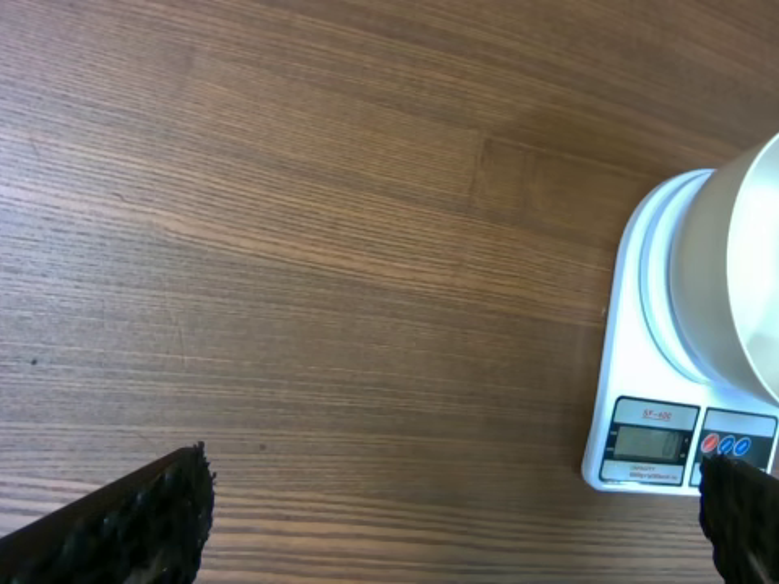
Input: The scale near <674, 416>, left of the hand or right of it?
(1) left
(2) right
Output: 2
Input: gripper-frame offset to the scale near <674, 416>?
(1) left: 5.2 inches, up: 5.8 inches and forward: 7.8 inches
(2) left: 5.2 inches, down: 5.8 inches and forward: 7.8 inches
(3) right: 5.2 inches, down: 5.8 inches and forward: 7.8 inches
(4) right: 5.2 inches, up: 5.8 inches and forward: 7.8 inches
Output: 3
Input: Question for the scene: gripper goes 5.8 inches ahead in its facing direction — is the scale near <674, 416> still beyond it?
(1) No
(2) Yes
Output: 2
